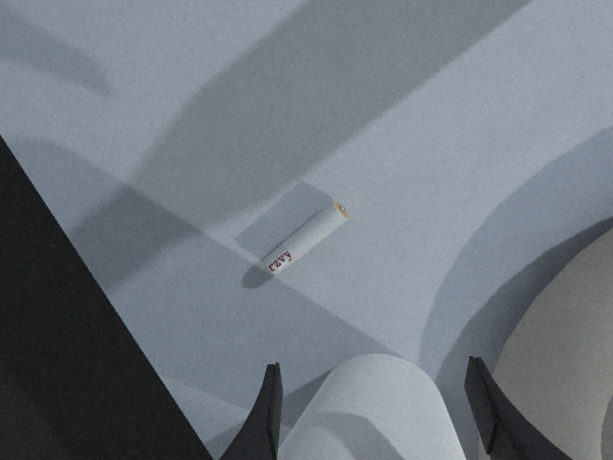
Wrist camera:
1. Does the cup at <377, 437> appear closer to the camera than the battery at <306, 237> in this picture?
Yes
2. The surface at <364, 44> closer than 10 centimeters to the lens?
No
3. How far into the scene is the surface at <47, 253>, counting from the camera? Roughly is fine.
Around 53 centimeters
4. What's the distance to the surface at <30, 320> from the camera position? Roughly is fine.
Around 47 centimeters
5. The surface at <232, 272> or the surface at <519, 131>: which one is farther away from the camera?
The surface at <232, 272>
